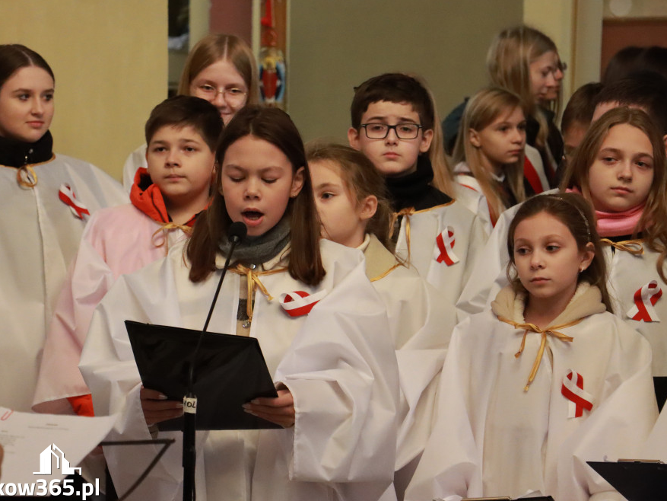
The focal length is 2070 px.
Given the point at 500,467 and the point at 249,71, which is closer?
the point at 500,467

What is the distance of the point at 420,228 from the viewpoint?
9612 millimetres

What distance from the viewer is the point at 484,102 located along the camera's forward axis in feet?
36.3

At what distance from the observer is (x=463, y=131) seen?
11.3 meters

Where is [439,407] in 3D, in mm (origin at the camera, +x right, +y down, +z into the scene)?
(382, 563, 7425)

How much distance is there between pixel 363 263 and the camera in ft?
22.4

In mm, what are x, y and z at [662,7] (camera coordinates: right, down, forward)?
(2439, -1800, 15341)

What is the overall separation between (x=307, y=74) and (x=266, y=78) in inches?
29.2

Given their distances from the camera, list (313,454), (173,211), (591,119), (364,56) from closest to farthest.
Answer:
(313,454) < (173,211) < (591,119) < (364,56)

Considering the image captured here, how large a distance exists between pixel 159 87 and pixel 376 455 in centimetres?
625

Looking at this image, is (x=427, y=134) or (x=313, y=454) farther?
(x=427, y=134)

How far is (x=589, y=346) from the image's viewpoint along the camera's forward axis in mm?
7306

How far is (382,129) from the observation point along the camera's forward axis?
9.55 metres

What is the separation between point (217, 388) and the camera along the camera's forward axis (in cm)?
546

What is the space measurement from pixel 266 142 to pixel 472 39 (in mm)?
8969

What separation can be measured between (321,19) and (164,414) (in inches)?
377

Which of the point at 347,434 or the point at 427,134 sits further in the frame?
the point at 427,134

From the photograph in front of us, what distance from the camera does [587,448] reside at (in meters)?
6.88

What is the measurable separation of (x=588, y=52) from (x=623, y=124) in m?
6.95

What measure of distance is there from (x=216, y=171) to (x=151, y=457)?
1.09 metres

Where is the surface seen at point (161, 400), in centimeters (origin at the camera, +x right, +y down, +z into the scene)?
(-50, 43, 597)

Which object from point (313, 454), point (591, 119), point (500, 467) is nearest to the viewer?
point (313, 454)

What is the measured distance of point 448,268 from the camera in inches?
372
